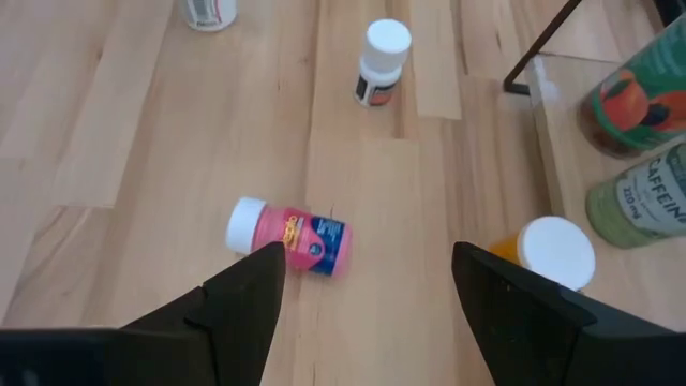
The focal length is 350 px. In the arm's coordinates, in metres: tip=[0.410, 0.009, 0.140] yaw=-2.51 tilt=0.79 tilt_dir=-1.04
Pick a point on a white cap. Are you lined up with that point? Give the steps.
White cap: pixel (552, 252)
Going straight down, the gripper lands at: (335, 307)
Gap right in the picture: about 0.122 m
Gap up in the picture: about 0.025 m
Picture right, in the arm's axes = (cos(yaw), sin(yaw)) = (cos(-2.51), sin(-2.51)) = (-0.807, -0.590)
Picture up, in the arm's axes = (-sin(yaw), cos(yaw)) = (0.590, -0.807)
Move = gap right * picture right + gap up * picture up = 0.122 * (-0.807, -0.590) + 0.025 * (0.590, -0.807) = (-0.084, -0.092) m
Target = tip + move = (0.410, 0.009) + (-0.084, -0.092) = (0.326, -0.083) m
Distance to move = sqrt((-0.084)^2 + (-0.092)^2) = 0.125 m
Lined up (within 0.02 m)? 0.125 >= 0.02, so no
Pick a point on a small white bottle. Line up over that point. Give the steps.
Small white bottle: pixel (381, 62)
Going straight down, the gripper lands at: (335, 307)
Gap right in the picture: about 0.027 m
Gap up in the picture: about 0.165 m
Picture right, in the arm's axes = (cos(yaw), sin(yaw)) = (cos(-2.51), sin(-2.51)) = (-0.807, -0.590)
Picture up, in the arm's axes = (-sin(yaw), cos(yaw)) = (0.590, -0.807)
Move = gap right * picture right + gap up * picture up = 0.027 * (-0.807, -0.590) + 0.165 * (0.590, -0.807) = (0.076, -0.149) m
Target = tip + move = (0.410, 0.009) + (0.076, -0.149) = (0.486, -0.140) m
Distance to move = sqrt(0.076^2 + (-0.149)^2) = 0.167 m
Lined up to begin with (within 0.02 m)? 0.167 >= 0.02, so no
